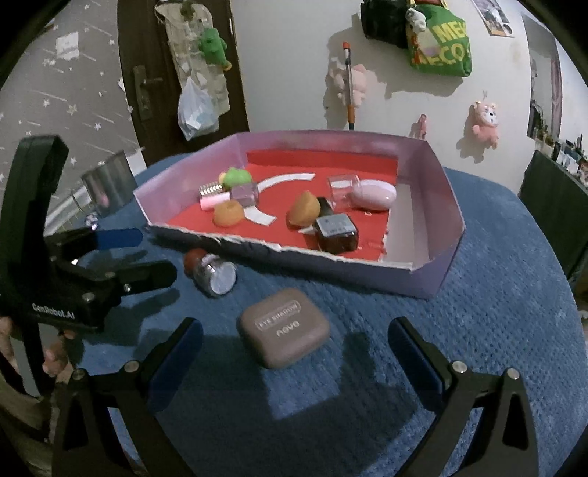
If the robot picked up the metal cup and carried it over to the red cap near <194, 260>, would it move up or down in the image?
down
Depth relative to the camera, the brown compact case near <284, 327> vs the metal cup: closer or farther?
closer
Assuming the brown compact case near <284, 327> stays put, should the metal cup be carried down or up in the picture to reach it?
down
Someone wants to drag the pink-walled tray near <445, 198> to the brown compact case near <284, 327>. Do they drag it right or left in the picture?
left
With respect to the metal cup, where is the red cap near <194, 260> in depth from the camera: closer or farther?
closer
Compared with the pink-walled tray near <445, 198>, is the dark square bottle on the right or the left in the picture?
left
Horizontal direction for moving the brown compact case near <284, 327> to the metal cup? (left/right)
left
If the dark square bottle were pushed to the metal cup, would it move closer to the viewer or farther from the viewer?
farther
